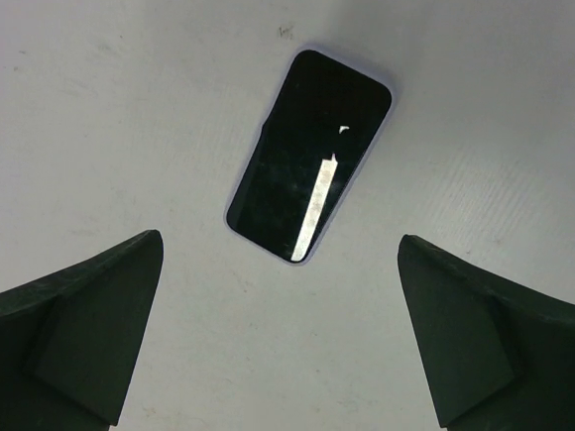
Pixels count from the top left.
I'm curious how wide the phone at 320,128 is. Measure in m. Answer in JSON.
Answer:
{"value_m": 0.07}
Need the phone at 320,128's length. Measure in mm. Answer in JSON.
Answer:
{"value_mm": 147}
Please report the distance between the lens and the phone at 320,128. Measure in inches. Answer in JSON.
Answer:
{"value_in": 11}
